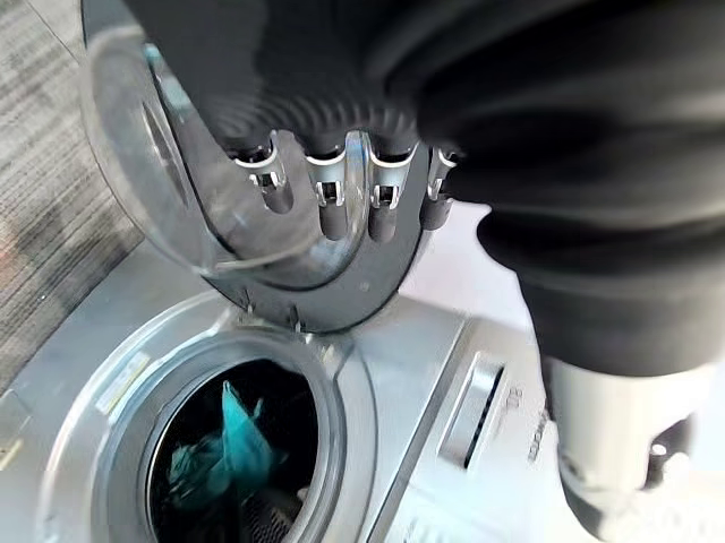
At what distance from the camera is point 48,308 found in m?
0.56

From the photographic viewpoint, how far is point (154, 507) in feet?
1.40

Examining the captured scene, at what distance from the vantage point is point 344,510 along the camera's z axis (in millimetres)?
334

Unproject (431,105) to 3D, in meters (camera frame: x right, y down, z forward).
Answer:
(0.011, -0.033, 0.062)

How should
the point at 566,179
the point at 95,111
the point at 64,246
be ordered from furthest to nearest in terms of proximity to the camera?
the point at 64,246, the point at 95,111, the point at 566,179

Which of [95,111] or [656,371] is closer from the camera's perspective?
[656,371]

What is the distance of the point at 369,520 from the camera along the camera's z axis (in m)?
0.32

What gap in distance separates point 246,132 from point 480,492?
13.38 inches

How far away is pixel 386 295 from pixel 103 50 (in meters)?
0.27

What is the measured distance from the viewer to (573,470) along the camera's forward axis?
0.316ft

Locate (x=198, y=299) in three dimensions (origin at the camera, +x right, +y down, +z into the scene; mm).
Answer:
(-248, 11, 511)

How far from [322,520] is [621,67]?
38.9cm

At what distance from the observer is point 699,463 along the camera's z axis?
0.28m

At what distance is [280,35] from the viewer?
62mm

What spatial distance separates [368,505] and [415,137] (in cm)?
33.5

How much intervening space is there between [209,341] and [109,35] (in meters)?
0.36

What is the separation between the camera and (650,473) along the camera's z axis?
0.302 ft

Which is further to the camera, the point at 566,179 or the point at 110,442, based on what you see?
the point at 110,442

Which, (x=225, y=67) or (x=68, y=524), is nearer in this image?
(x=225, y=67)

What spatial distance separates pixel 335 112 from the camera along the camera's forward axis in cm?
7.8

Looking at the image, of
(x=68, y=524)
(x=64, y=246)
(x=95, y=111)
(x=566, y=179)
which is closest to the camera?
(x=566, y=179)

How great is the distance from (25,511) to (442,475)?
0.49m

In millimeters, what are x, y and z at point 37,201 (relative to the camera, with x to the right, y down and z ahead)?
(-500, -135, 530)
